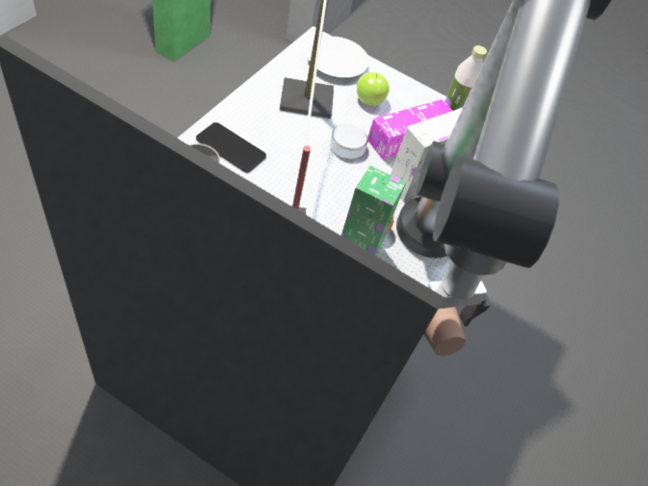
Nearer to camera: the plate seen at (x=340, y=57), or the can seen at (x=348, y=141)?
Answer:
the can
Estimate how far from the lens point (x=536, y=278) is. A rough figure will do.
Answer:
2.2 m
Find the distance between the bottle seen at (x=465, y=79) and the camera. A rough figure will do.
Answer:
1.5 m
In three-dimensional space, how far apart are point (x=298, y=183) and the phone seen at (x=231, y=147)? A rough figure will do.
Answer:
0.3 m
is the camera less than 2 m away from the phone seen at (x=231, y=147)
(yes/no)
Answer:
yes
